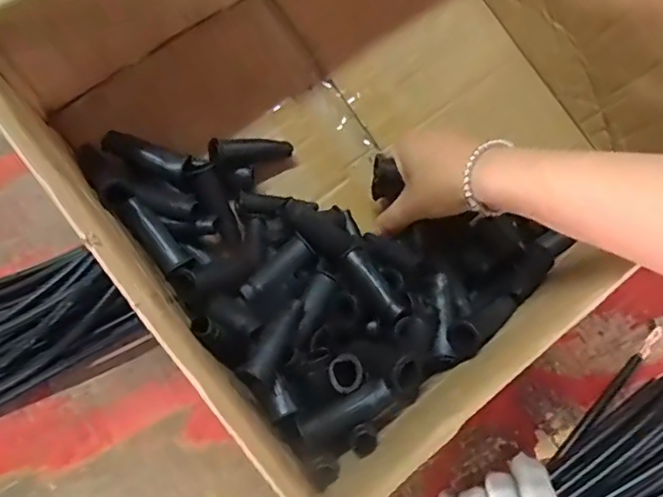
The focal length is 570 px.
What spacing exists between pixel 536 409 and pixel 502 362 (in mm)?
150

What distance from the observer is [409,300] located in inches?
16.09

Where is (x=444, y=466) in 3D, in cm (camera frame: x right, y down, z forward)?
(9.0, 17.2, 44.9)

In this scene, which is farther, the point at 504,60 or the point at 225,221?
the point at 504,60

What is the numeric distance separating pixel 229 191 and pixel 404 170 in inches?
5.20

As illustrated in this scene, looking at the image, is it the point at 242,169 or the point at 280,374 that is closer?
the point at 280,374

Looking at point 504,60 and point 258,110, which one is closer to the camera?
point 258,110

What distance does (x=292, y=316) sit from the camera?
374mm

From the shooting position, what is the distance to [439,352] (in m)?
0.386

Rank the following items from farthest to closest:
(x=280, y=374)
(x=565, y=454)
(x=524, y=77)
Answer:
(x=524, y=77) > (x=565, y=454) > (x=280, y=374)

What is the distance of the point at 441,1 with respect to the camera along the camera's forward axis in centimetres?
53.7

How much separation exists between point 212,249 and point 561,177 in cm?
25.6

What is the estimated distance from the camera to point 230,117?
1.543 ft

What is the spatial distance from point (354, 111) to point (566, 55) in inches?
7.53

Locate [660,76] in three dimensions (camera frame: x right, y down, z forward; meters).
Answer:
(0.245, -0.128, 0.425)

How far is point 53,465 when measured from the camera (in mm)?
442

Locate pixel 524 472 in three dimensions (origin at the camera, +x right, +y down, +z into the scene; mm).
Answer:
(132, 153, 388)

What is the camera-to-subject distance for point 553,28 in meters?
0.490

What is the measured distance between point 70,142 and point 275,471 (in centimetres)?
29.6

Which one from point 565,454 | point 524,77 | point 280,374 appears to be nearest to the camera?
point 280,374

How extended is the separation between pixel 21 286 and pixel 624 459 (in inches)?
19.38

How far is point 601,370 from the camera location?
0.477 metres

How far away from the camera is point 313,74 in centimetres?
47.9
